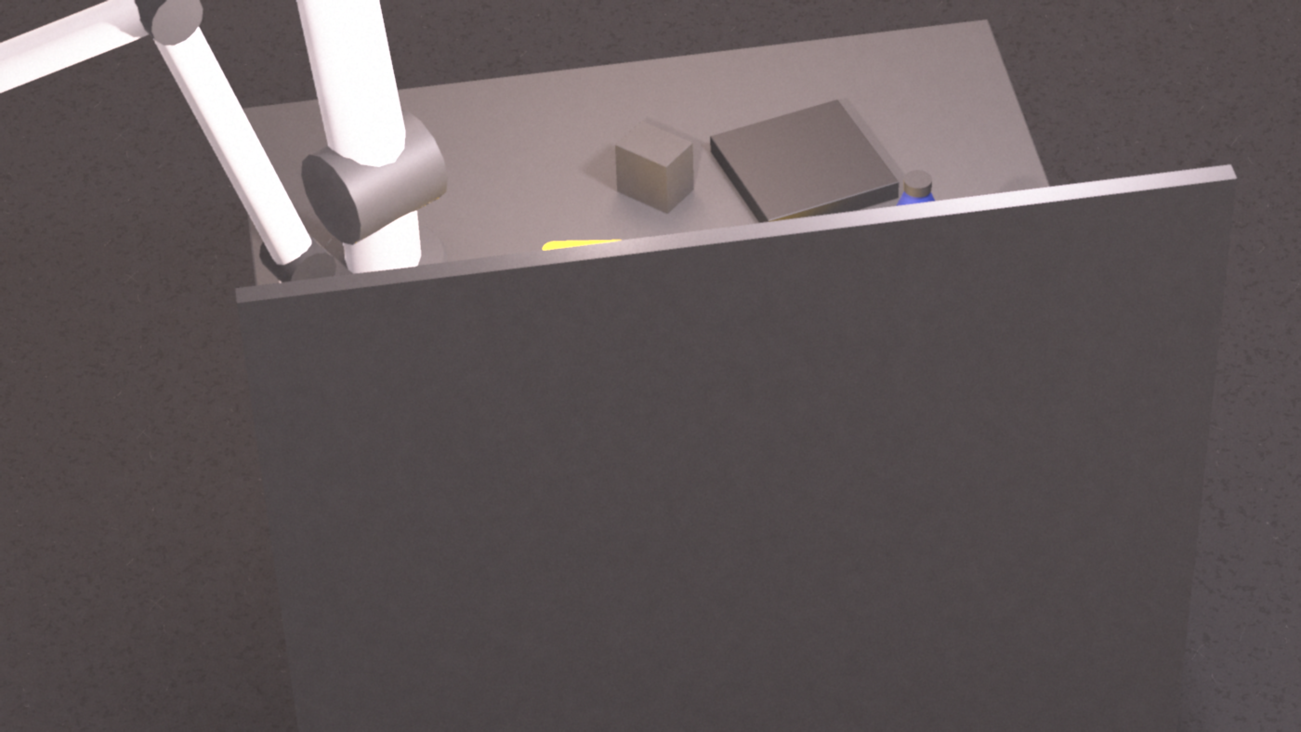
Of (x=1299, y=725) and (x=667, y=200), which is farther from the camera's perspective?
(x=1299, y=725)

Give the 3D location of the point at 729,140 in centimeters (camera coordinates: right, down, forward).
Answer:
(8.9, -25.5, 403.3)

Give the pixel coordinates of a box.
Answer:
[654, 167]

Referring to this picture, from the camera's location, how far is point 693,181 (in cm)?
400.2

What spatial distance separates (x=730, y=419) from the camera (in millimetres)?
3357

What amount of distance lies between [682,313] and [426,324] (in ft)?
0.77

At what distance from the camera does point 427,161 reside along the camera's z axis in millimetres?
3784

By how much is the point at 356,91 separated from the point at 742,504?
633 mm

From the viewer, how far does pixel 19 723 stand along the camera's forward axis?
4.31 metres

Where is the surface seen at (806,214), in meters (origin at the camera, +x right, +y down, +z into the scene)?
(0.172, -0.168, 3.947)

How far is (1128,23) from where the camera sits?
5252 mm

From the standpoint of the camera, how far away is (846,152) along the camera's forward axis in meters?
4.01

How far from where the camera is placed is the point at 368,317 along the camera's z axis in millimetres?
3200

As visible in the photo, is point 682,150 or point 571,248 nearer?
point 571,248

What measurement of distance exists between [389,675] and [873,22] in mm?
2016

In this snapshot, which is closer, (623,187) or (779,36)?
(623,187)

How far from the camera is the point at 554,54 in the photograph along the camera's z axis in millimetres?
5237

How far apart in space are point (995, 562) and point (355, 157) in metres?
0.80
